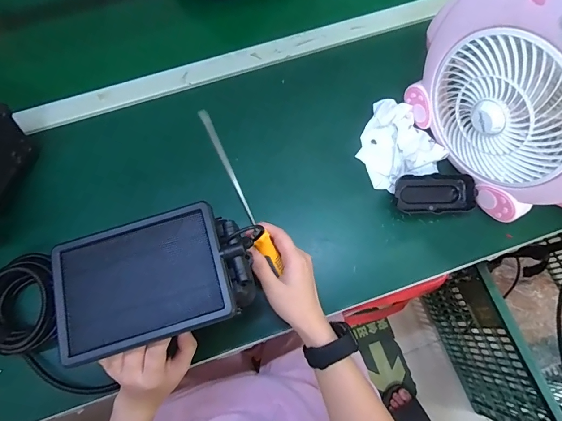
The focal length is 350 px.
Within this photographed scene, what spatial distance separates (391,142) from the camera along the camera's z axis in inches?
20.28

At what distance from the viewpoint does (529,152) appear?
0.385 m

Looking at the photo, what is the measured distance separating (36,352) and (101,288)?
7.82 inches

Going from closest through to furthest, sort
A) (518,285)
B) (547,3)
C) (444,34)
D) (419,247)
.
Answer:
1. (547,3)
2. (444,34)
3. (419,247)
4. (518,285)

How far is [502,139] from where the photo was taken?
0.405 m

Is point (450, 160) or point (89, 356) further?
point (450, 160)

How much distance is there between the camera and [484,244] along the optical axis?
1.567ft

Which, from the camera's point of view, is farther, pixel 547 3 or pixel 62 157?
pixel 62 157

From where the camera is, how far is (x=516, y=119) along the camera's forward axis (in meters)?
0.382

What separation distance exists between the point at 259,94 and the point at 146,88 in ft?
0.602

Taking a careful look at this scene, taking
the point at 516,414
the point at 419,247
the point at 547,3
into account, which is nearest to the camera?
the point at 547,3

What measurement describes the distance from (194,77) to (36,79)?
47.7 cm

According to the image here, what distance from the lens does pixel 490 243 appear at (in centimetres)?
47.7

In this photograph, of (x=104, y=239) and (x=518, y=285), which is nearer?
(x=104, y=239)

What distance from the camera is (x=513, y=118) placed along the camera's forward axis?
38.3 cm

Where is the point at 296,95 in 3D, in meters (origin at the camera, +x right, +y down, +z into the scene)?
(0.025, -0.183, 0.551)

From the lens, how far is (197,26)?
726 mm

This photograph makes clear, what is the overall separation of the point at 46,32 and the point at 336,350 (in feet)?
2.712

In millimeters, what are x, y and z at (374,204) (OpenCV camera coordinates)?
(135, -9, 497)

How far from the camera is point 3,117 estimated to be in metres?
0.446

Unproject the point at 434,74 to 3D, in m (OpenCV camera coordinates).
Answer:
(0.202, -0.180, 0.457)

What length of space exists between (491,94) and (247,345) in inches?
16.32

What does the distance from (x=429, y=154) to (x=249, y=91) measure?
11.41 inches
